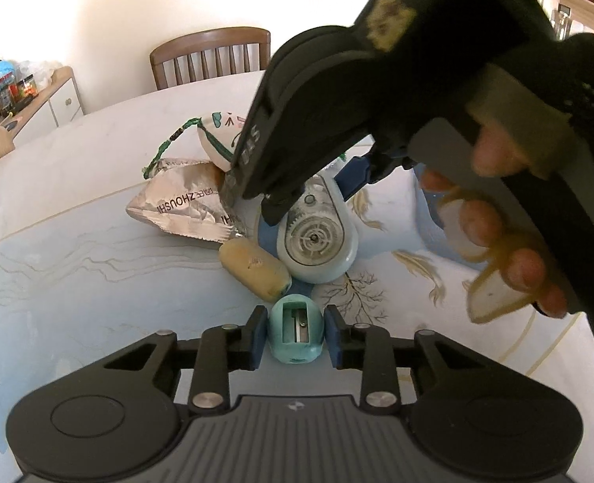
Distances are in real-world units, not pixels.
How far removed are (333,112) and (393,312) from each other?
5.06 inches

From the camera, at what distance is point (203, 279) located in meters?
0.188

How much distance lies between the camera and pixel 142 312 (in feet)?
0.557

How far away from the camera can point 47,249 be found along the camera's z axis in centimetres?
20.2

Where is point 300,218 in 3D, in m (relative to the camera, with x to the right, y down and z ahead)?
(0.002, -0.015, 0.186)

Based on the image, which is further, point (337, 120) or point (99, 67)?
point (99, 67)

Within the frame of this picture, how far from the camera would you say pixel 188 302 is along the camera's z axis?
17.7 centimetres

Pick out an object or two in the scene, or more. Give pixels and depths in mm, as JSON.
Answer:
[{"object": "dispenser", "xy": [318, 240], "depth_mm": 178}, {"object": "teal pencil sharpener", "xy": [296, 332], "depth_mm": 132}]

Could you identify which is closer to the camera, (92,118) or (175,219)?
(175,219)

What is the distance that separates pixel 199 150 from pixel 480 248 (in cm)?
28.9

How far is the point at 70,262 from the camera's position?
19.4 centimetres

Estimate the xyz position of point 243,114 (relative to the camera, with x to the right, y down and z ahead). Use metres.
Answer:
(-0.069, -0.166, 0.355)

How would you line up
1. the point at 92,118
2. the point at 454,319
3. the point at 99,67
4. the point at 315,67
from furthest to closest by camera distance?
the point at 99,67 → the point at 92,118 → the point at 454,319 → the point at 315,67

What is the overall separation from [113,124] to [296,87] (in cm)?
42.7

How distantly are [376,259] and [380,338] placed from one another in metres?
0.114

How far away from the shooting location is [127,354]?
0.249 ft

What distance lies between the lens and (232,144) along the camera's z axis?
0.651 feet

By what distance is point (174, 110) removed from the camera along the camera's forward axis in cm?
37.9
